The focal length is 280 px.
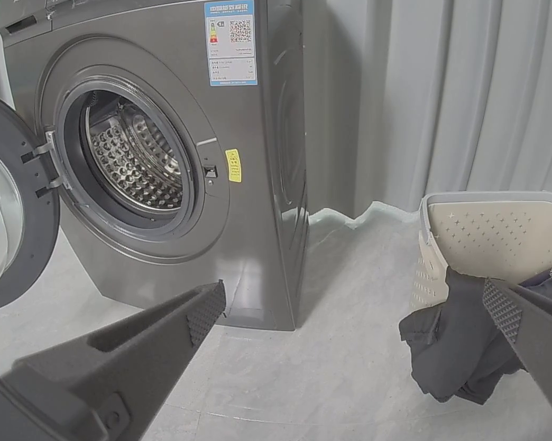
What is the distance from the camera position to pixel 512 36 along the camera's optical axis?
0.51m

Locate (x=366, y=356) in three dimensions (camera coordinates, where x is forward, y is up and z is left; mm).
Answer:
(657, -353, -207)

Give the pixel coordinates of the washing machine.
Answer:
(159, 132)

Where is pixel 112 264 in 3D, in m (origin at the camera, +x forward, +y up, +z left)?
(0.719, -0.132, 0.433)

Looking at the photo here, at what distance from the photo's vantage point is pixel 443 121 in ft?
2.50

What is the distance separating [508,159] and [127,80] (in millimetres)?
1138

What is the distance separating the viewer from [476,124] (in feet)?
2.35

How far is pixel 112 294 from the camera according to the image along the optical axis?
0.84 m

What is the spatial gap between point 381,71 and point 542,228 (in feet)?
2.19

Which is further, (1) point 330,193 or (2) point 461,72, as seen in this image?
(1) point 330,193

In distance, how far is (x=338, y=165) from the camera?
0.95 meters

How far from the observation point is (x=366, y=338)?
0.69m

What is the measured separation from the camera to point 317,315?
77.8 centimetres

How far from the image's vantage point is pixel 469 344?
0.36 meters

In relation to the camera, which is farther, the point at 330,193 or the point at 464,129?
the point at 330,193

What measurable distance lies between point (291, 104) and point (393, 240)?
0.66 m

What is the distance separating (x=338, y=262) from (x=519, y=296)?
0.87 m

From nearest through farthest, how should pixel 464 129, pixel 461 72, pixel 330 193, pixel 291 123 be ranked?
pixel 291 123
pixel 461 72
pixel 464 129
pixel 330 193
